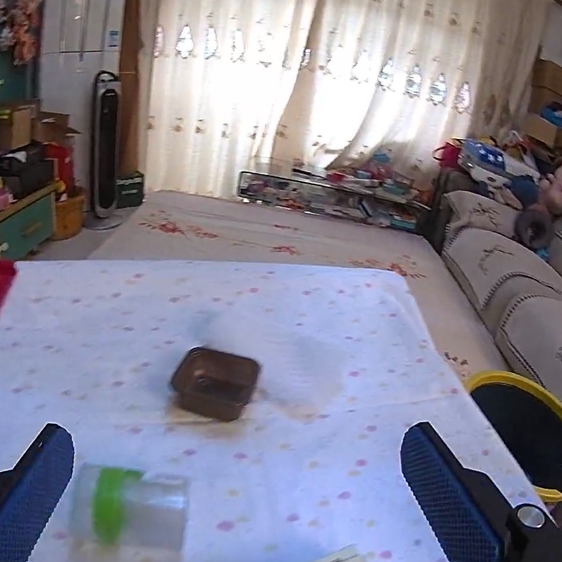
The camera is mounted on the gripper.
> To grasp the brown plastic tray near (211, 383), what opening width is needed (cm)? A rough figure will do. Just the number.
7
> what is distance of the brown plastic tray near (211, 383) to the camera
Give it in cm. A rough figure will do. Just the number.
36
